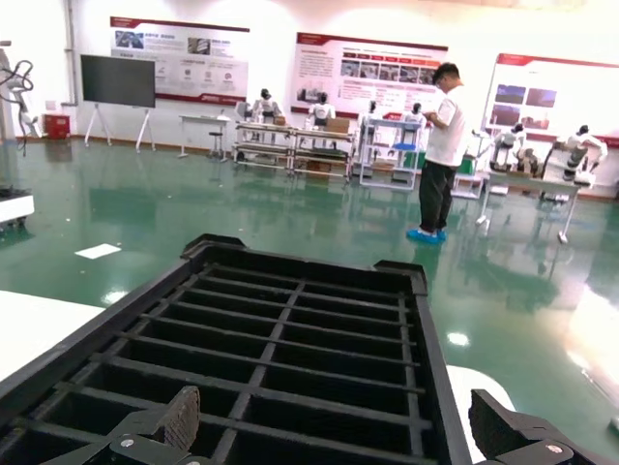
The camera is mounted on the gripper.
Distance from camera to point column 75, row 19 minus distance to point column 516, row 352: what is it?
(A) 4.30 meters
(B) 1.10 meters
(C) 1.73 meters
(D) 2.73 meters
A
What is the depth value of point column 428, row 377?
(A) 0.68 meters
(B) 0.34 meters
B
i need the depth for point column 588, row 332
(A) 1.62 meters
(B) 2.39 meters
B
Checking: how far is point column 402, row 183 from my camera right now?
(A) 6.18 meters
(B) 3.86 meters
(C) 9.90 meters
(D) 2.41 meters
A
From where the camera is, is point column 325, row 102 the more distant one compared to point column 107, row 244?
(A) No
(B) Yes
B
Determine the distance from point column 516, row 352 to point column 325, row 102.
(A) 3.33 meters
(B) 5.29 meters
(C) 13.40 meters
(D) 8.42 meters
B
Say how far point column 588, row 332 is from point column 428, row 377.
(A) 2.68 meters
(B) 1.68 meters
A
